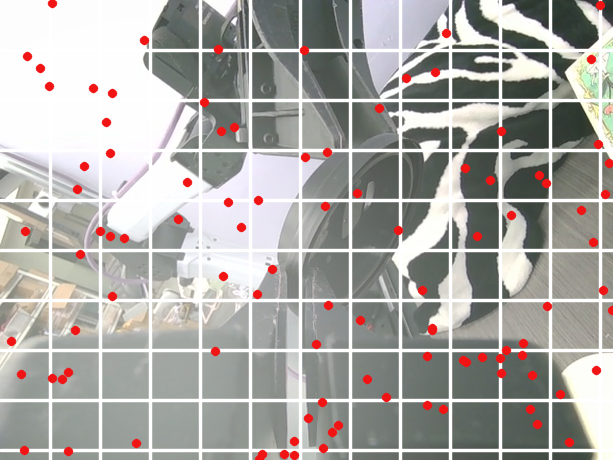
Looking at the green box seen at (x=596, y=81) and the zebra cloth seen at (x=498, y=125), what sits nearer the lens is the green box.
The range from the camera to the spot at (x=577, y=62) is thirty-eight centimetres.
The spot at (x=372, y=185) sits eighteen centimetres from the camera.
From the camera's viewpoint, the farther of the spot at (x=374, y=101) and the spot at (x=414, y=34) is the spot at (x=414, y=34).
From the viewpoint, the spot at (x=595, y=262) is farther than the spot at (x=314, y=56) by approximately sixteen centimetres.
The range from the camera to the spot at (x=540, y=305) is forty-two centimetres.
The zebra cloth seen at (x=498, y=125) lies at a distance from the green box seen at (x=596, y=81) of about ten centimetres.
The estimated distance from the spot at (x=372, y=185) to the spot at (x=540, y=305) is thirty-five centimetres.
